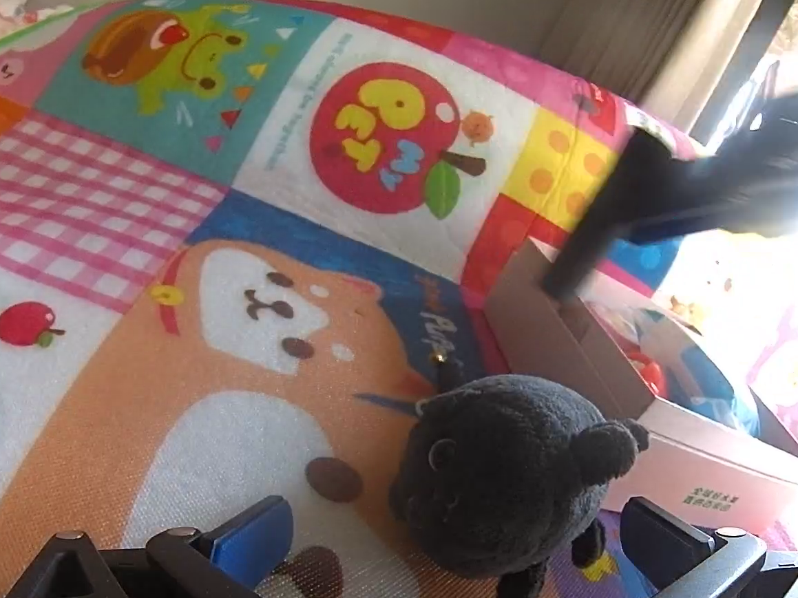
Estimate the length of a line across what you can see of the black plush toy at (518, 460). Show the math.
True size ≈ 6.8 cm
Opposite edges: (469, 578), (551, 382)
Size in pixels = sqrt((551 - 469)^2 + (578 - 382)^2) = 212 px
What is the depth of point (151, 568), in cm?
8.1
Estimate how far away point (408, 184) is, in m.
0.392
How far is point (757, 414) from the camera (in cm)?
32.7
